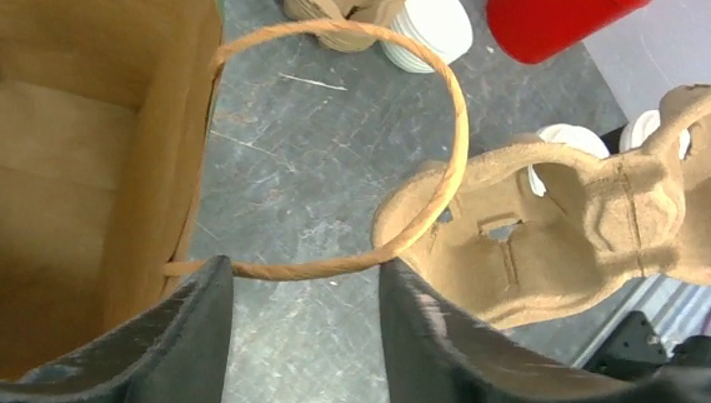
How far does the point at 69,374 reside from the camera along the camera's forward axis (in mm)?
70

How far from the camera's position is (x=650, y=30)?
2.258 feet

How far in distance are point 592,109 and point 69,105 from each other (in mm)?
593

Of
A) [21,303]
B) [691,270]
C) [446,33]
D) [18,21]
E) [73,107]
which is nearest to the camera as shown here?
[691,270]

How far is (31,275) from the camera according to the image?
14.64 inches

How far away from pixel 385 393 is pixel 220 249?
19.7cm

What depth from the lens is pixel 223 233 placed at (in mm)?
446

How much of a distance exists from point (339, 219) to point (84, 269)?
220mm

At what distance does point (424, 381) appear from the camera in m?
0.091

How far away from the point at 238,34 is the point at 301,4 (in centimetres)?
7.1

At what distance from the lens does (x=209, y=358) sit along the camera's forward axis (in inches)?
4.30

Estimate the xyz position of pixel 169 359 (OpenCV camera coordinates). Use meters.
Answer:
(-0.028, 0.024, 0.080)

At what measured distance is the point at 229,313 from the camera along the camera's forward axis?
135 mm

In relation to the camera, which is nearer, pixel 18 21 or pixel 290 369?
pixel 18 21

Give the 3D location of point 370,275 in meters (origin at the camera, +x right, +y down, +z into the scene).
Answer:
(0.013, 0.069, 0.503)

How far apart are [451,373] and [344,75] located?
0.480 m

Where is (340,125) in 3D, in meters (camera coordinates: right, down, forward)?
(-0.016, -0.072, 0.518)

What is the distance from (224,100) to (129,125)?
0.087 meters

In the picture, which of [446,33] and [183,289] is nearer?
[183,289]

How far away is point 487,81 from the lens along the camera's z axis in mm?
618

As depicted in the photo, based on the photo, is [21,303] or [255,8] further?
[255,8]

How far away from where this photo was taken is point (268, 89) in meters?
0.489

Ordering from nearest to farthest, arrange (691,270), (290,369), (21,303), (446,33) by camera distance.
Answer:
(691,270) < (21,303) < (290,369) < (446,33)
